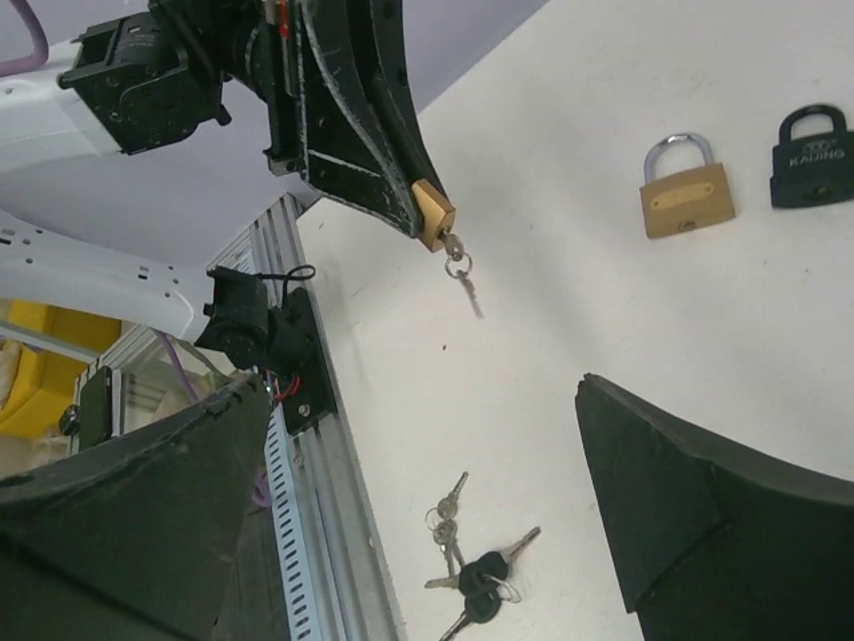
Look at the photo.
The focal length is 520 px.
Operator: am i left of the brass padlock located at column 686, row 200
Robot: yes
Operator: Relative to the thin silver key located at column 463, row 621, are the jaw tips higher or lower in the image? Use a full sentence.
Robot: In the image, the jaw tips appear higher than the thin silver key located at column 463, row 621.
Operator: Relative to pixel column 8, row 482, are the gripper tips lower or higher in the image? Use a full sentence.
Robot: In the image, the gripper tips appear higher than pixel column 8, row 482.
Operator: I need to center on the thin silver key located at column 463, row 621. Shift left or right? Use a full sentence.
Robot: Measured against the claw, the thin silver key located at column 463, row 621 lies right.
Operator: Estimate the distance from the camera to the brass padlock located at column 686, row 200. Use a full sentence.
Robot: Along the camera's viewing axis, the brass padlock located at column 686, row 200 is 424 mm out.
